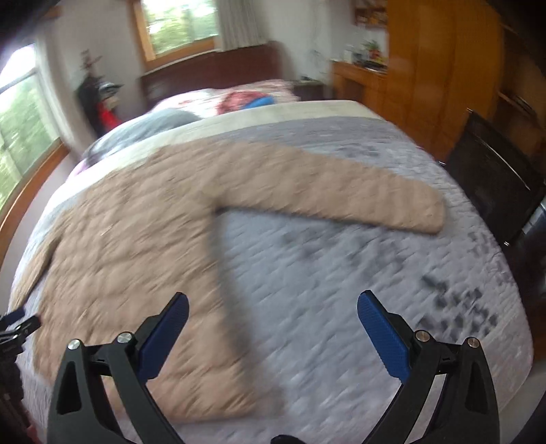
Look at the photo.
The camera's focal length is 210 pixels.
For this image, is point column 264, row 354 less than 9.2 cm away from the camera? no
For this image, is point column 218, row 95 less than 400 cm away from the camera? yes
For this image, is point column 250, row 389 less than 12 cm away from the camera? no
